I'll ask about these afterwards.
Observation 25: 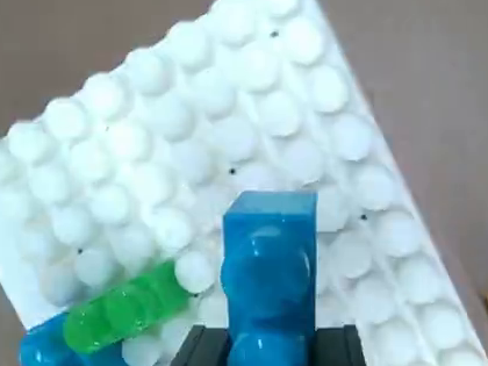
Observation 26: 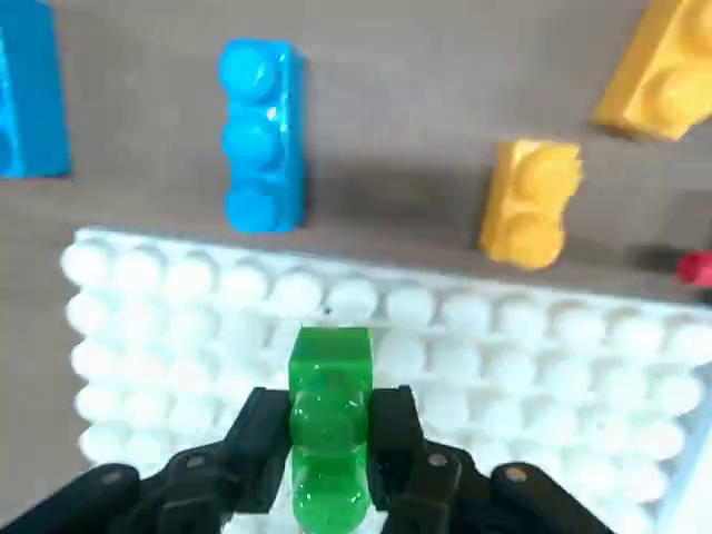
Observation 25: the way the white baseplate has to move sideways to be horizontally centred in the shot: right.
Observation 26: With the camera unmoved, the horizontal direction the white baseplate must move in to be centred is left.
